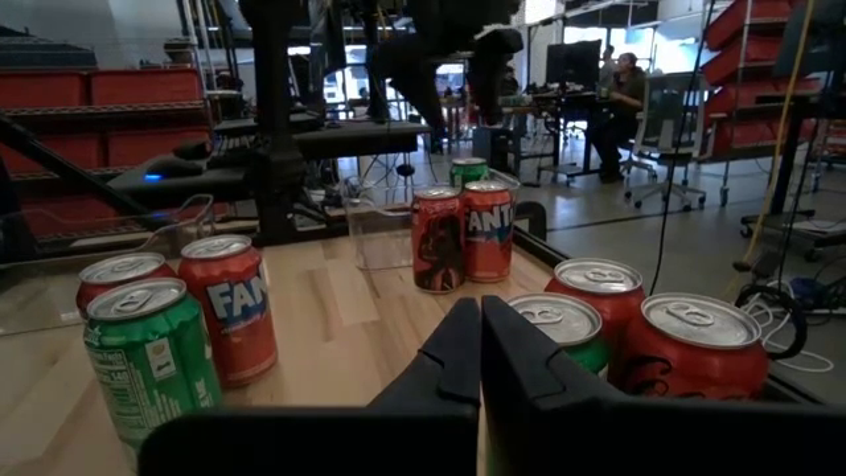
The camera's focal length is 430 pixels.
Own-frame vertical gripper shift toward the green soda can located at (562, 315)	Down.
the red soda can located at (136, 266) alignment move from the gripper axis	Left by 9.1 inches, down by 3.0 inches.
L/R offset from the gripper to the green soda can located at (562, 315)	Right by 2.5 inches.
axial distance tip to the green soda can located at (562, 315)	4.3 inches.
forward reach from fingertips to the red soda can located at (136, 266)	7.9 inches.
